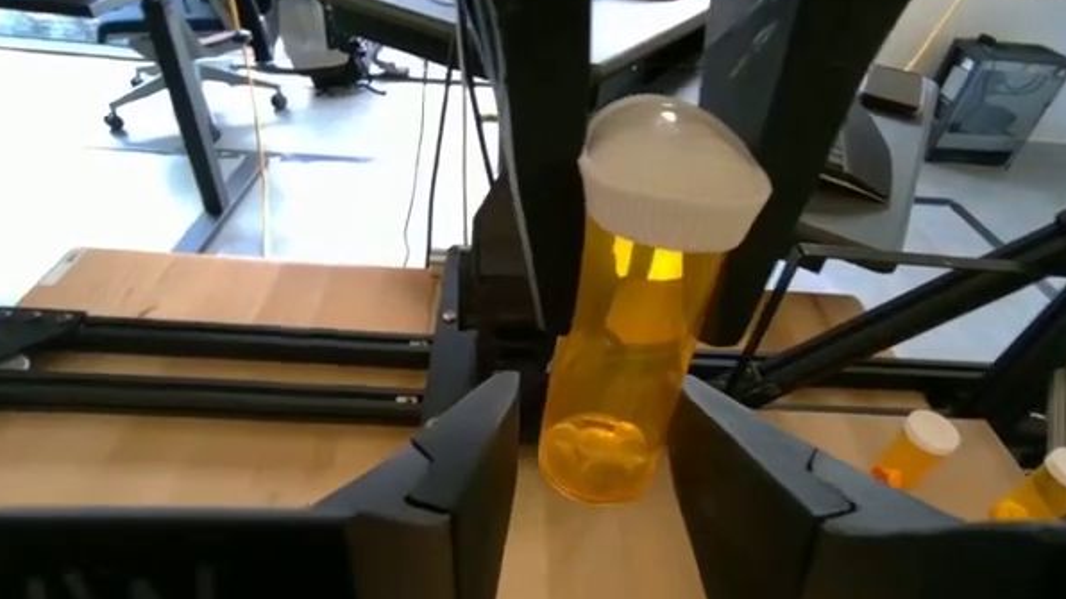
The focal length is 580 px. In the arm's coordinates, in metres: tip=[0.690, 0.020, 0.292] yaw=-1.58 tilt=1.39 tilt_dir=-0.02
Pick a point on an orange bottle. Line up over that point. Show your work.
Orange bottle: pixel (637, 322)
Where the gripper would land: (596, 400)
Error right in the image ≈ 0.003 m
Error up in the image ≈ -0.005 m (as if seen from straight overhead; perspective puts the point's pixel above the landing spot)
Image right, in the arm's axes = (cos(yaw), sin(yaw)) = (cos(-1.58), sin(-1.58)) = (-0.009, -1.000)
Image up, in the arm's axes = (-sin(yaw), cos(yaw)) = (1.000, -0.009)
Move = error right × image right + error up × image up = 0.003 × (-0.009, -1.000) + (-0.005) × (1.000, -0.009) = (-0.005, -0.003) m
Goal = tip + move = (0.690, 0.020) + (-0.005, -0.003) = (0.685, 0.017) m
Length of the move = √((-0.005)² + (-0.003)²) = 0.006 m
Lined up before moving (within 0.02 m)? 0.006 < 0.02, so yes
